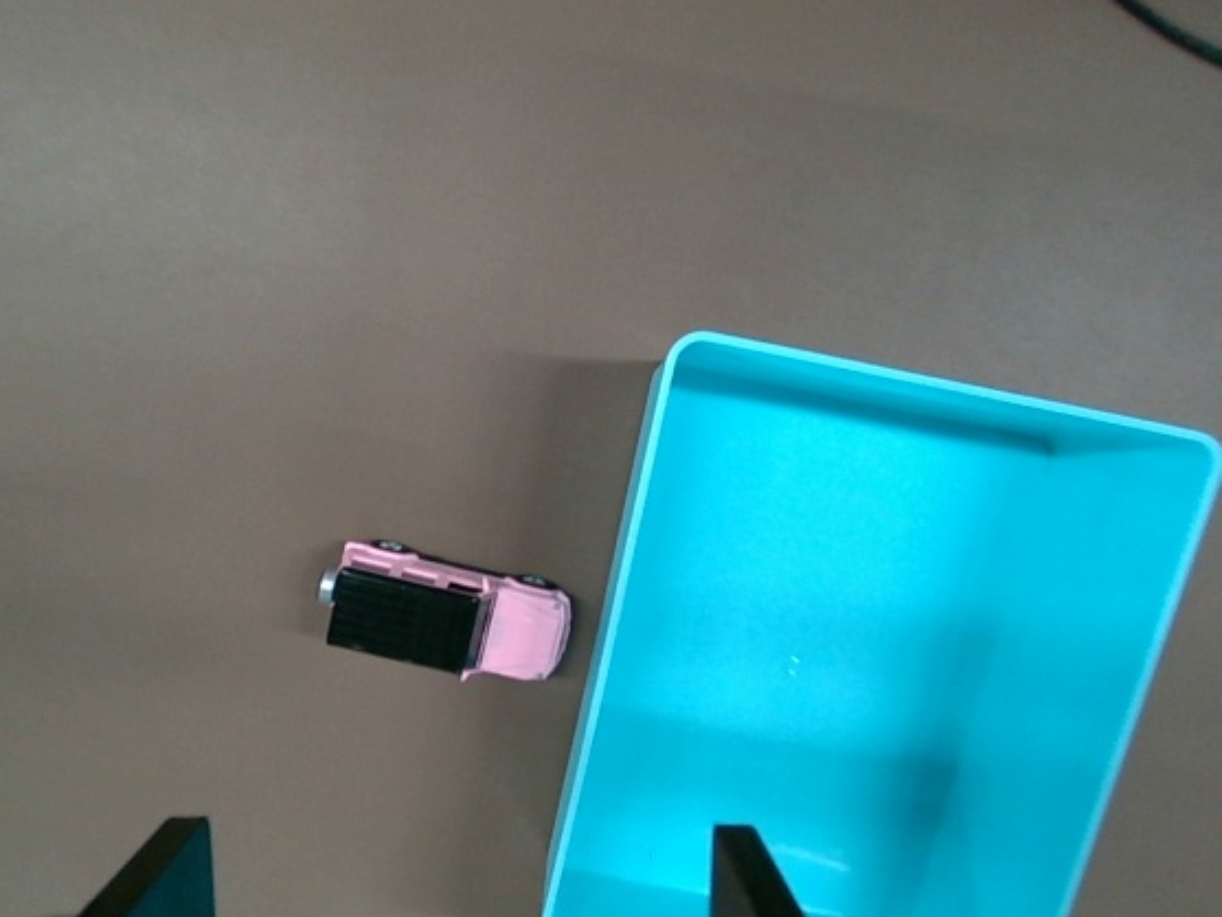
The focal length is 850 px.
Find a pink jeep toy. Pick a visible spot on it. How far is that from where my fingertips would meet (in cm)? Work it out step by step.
Where the fingertips would meet: pixel (469, 838), depth ≈ 16.4 cm
Pink jeep toy: pixel (404, 604), depth ≈ 39.1 cm
Ahead = object depth - fingertip depth = 39.1 - 16.4 = 22.7 cm
Right of the fingertips ≈ -4.5 cm
Down from the fingertips ≈ -2.6 cm
Total distance = sqrt(ahead^2 + right^2 + down^2) = sqrt(22.7^2 + (-4.5)^2 + (-2.6)^2) = 23.3 cm
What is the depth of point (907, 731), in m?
0.43
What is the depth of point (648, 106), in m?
0.36
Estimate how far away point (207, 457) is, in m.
0.40
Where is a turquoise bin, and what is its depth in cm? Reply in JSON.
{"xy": [894, 586], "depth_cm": 41.4}
